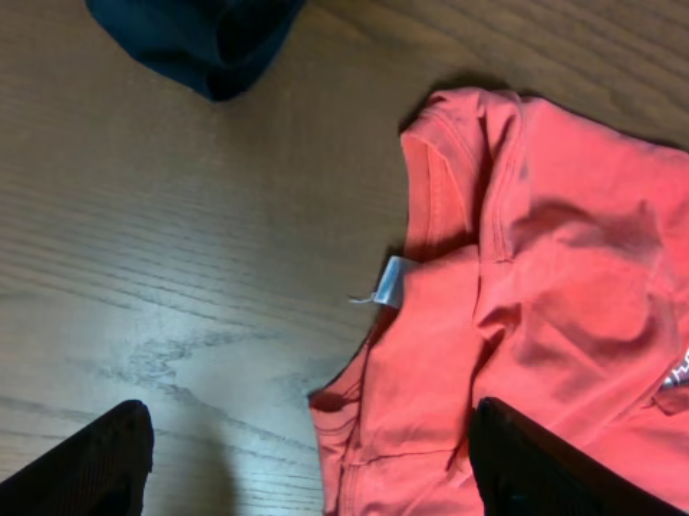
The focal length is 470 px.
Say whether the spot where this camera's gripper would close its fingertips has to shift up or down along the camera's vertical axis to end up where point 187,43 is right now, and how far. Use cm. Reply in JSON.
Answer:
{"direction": "up", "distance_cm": 13.0}

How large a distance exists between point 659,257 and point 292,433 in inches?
10.61

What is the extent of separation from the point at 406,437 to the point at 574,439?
4.55 inches

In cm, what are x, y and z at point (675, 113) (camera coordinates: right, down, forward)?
(22.2, -9.7, 32.8)

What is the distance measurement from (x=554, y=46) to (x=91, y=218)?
298 mm

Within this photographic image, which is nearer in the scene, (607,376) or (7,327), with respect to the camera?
(7,327)

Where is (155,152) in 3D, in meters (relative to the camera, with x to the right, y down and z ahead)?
(-0.106, -0.059, 0.253)

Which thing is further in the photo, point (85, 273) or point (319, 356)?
point (319, 356)

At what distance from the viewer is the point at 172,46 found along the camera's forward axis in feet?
0.708

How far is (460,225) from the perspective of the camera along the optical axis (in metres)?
0.302

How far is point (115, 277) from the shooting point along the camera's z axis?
0.854ft

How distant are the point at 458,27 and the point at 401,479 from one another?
0.293 m

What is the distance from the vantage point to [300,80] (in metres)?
0.266

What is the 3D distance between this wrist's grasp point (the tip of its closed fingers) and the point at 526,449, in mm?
41

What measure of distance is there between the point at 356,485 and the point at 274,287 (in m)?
0.146

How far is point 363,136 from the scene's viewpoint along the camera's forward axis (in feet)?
0.920

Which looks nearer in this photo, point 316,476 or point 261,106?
point 261,106

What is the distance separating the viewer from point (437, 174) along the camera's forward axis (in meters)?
0.292

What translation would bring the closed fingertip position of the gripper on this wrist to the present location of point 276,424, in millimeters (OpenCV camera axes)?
(-37, 75, 207)

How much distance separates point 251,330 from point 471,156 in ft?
0.564

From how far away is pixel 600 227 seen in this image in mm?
315

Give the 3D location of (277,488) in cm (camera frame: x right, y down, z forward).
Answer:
(-4.5, 15.5, 31.0)

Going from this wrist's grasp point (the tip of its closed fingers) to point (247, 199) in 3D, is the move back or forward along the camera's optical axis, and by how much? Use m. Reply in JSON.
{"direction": "forward", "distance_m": 0.176}

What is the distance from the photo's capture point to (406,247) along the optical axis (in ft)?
0.980

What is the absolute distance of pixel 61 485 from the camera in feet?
0.198
